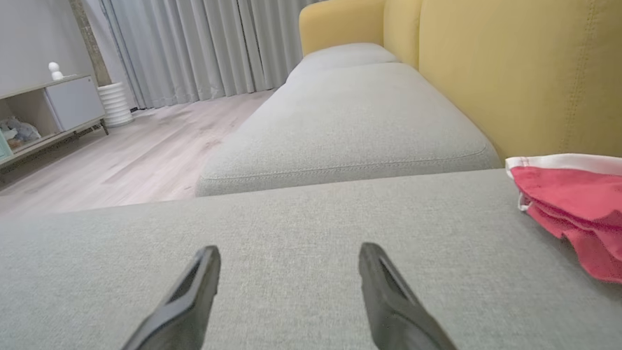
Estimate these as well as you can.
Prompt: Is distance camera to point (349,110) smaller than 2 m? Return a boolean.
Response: true

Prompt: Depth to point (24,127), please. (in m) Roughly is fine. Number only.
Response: 2.29

